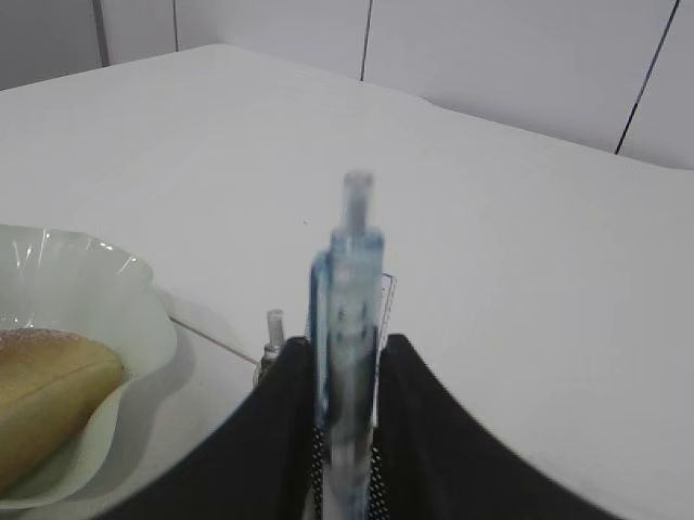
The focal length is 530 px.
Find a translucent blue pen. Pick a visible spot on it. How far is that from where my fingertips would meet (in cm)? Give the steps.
Where the fingertips would meet: pixel (343, 350), depth: about 12.1 cm
Translucent blue pen: pixel (345, 273), depth: about 10.2 cm
Ahead = object depth - fingertip depth = 10.2 - 12.1 = -1.9 cm
Right of the fingertips: about 0.0 cm
Down from the fingertips: about -1.9 cm
Total distance = sqrt(ahead^2 + right^2 + down^2) = sqrt((-1.9)^2 + 0.0^2 + (-1.9)^2) = 2.7 cm
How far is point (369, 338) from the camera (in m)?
0.109
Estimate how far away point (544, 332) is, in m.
0.396
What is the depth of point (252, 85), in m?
0.824
